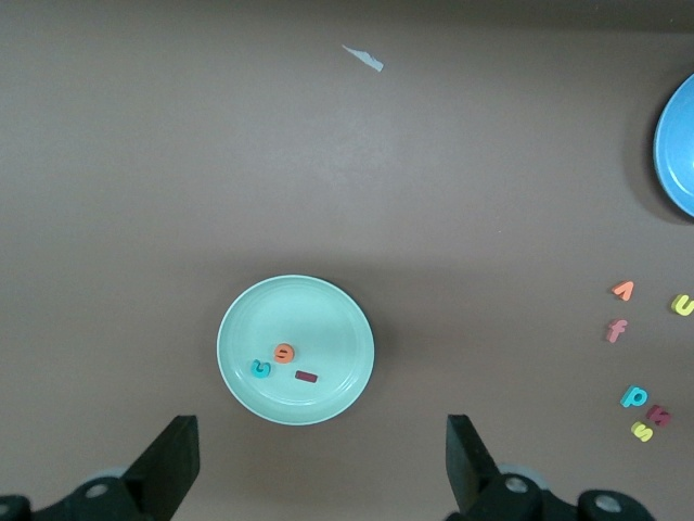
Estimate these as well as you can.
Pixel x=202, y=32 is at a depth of 49.3 cm.
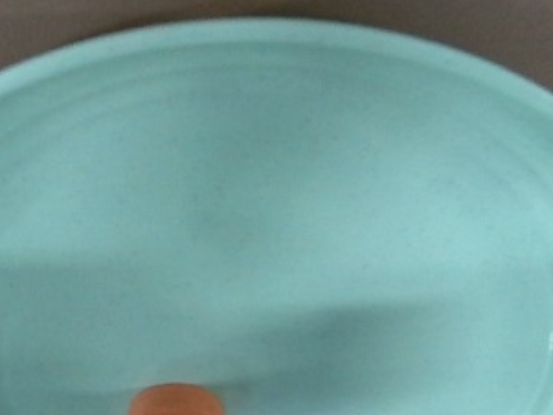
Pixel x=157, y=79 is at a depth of 12.2 cm.
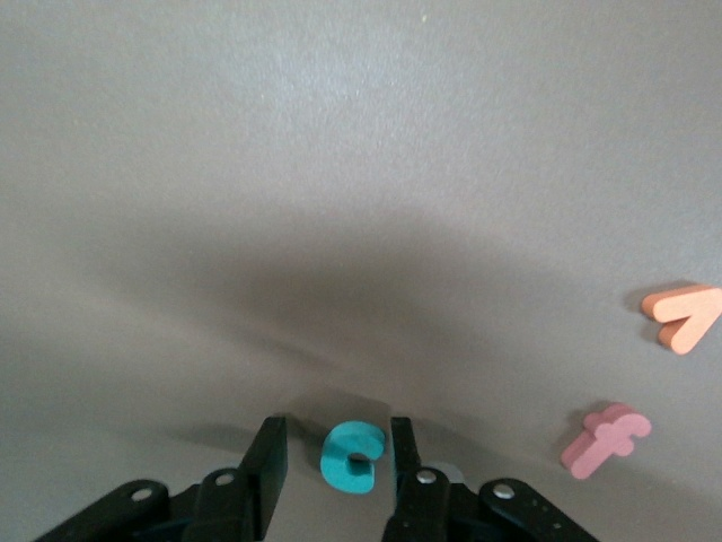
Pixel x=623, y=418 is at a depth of 15.5 cm.
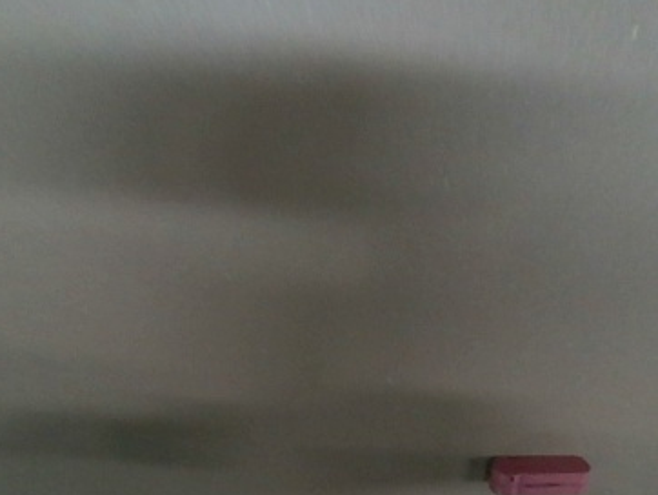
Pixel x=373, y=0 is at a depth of 16.1 cm.
